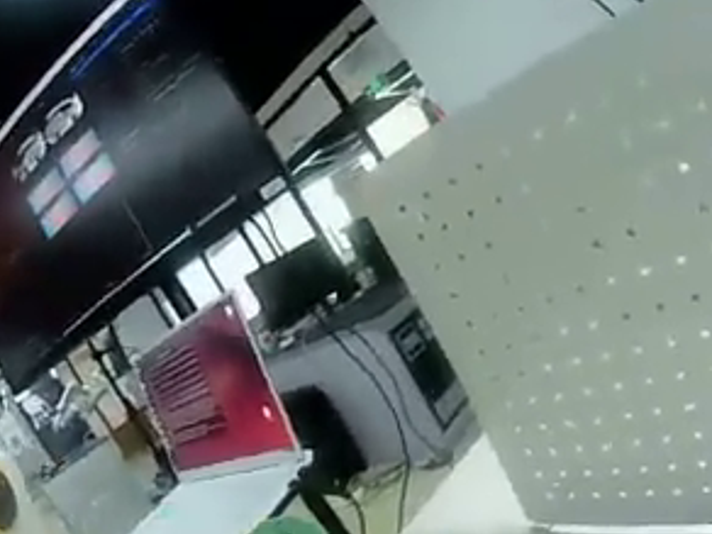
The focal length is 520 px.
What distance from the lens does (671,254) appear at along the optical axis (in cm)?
27.4

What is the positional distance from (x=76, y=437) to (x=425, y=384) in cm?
354.1

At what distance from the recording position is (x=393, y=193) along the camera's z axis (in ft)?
1.31

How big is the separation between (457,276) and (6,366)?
0.74 meters

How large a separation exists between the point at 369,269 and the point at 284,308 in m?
0.87

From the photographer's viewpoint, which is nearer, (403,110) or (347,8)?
(347,8)

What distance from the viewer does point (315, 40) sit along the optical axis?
3.78 metres

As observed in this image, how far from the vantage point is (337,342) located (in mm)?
2558

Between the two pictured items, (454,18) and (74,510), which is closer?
(454,18)

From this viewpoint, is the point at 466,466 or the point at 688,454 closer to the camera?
the point at 688,454

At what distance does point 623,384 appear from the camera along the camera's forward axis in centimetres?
32.8

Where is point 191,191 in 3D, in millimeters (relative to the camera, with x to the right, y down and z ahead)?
(-191, -94, 586)

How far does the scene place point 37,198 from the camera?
0.64 metres

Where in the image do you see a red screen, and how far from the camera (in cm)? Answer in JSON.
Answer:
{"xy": [210, 393], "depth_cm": 72.9}

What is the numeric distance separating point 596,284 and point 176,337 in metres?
0.63

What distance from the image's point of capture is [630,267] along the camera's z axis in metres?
0.30

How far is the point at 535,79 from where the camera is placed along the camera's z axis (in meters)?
0.29

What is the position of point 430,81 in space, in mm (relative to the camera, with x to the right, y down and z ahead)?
(440, -1065, 2807)
